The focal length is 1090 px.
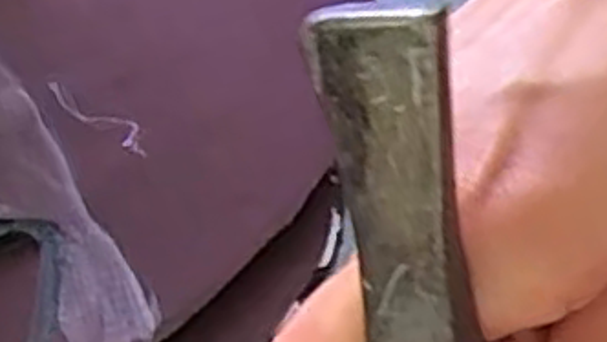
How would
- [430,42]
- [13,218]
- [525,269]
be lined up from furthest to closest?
[13,218] > [525,269] > [430,42]

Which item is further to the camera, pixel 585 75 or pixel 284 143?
pixel 284 143

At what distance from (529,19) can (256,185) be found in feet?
0.419

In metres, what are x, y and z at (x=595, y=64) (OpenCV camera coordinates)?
(0.048, -0.018, 0.179)

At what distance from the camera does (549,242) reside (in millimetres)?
172

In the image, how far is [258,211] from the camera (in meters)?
0.298

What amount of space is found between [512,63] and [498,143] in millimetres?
18

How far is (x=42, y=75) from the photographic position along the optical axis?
344 millimetres

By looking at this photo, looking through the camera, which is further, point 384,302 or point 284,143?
point 284,143

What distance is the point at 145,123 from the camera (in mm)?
326

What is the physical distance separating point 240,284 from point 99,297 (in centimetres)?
3.8

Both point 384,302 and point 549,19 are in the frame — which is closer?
point 384,302

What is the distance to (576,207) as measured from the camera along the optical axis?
0.171 m

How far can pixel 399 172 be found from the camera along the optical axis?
0.160 metres

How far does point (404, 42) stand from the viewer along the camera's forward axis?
0.493 ft

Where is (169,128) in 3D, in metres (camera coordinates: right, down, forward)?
(-0.040, -0.013, 0.324)

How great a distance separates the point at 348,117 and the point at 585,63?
1.83 inches

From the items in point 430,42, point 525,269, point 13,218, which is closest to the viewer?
point 430,42

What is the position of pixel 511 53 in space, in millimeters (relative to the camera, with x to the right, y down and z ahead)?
(36, -20, 188)

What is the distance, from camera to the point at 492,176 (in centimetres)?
17.5

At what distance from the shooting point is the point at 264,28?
35.3 cm

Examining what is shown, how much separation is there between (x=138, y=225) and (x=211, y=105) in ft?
0.159
